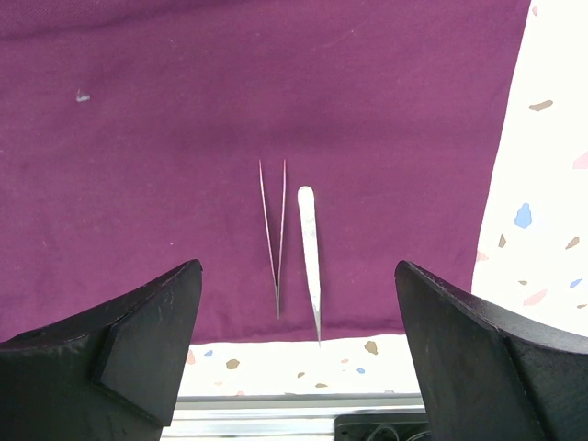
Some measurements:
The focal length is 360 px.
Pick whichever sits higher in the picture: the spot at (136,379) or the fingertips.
the fingertips
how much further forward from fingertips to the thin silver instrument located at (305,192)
92 millimetres
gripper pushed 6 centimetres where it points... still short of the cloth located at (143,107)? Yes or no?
yes
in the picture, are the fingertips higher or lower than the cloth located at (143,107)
lower
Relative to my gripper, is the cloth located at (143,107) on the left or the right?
left
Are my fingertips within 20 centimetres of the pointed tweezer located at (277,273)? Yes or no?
yes
